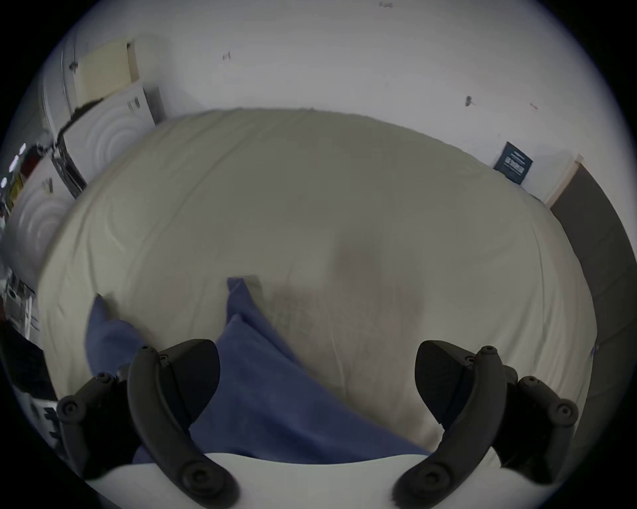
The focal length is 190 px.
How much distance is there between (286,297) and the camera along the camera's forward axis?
0.617 feet

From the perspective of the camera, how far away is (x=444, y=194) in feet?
0.963

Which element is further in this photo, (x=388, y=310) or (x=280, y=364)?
(x=388, y=310)

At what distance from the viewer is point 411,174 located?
0.319m

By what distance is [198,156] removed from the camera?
347 mm

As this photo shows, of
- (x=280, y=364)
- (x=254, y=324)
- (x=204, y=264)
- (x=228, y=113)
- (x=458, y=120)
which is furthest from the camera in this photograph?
(x=228, y=113)

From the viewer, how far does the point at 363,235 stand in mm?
233

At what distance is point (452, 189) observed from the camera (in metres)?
0.305

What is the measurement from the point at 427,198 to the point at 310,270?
0.791 ft

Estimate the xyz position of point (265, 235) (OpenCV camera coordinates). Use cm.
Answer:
(-6.6, -2.3, 22.8)

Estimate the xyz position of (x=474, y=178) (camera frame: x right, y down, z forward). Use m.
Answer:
(0.397, -0.195, 0.346)

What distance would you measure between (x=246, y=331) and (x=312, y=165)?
0.942ft

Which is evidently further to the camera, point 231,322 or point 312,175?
point 312,175

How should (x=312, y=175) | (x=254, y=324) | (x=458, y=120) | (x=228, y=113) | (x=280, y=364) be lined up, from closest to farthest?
(x=280, y=364) → (x=254, y=324) → (x=312, y=175) → (x=458, y=120) → (x=228, y=113)

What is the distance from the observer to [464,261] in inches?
8.48

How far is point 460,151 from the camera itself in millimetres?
448

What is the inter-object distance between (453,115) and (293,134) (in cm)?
57.6

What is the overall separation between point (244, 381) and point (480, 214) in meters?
0.448

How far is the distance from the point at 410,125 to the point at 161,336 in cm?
85.9

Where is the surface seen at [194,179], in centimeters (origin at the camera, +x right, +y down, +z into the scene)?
(-24.3, -14.7, 29.7)

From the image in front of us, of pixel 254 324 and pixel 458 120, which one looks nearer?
pixel 254 324

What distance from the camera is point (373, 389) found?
141 mm
